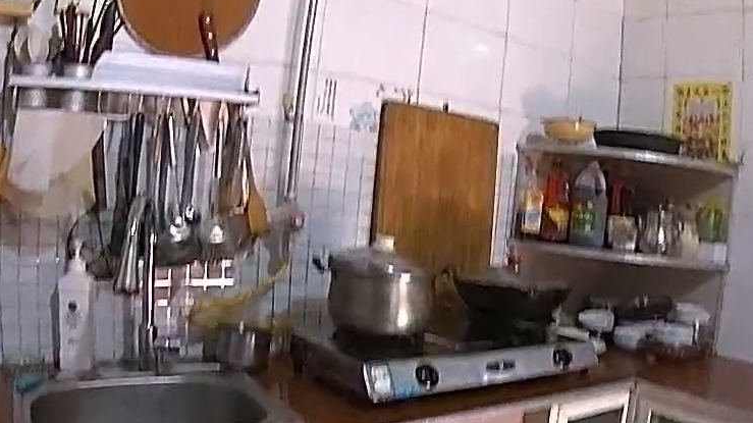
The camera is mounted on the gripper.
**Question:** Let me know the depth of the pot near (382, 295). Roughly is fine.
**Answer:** 1.32 m.

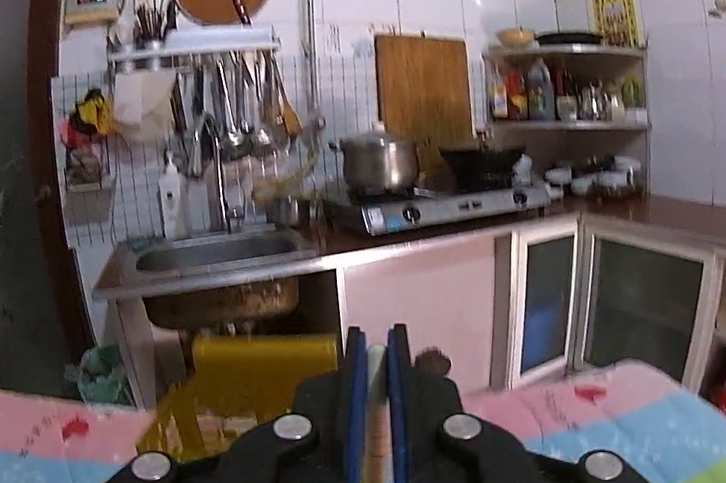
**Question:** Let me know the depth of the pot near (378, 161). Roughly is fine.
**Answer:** 1.37 m.

